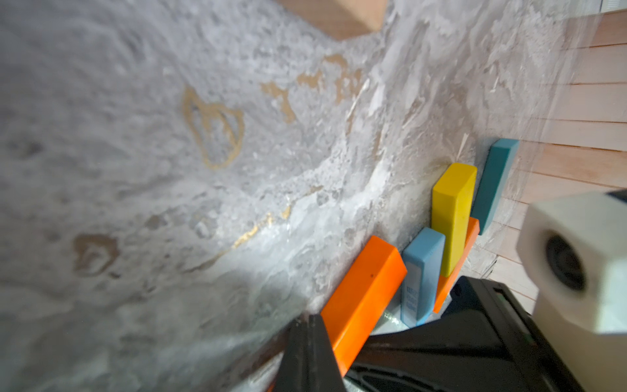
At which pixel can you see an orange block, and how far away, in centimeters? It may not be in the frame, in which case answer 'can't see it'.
362,298, 9.8 centimetres

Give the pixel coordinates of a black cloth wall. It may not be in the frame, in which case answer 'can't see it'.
can't see it

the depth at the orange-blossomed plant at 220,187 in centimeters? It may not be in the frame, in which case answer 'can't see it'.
can't see it

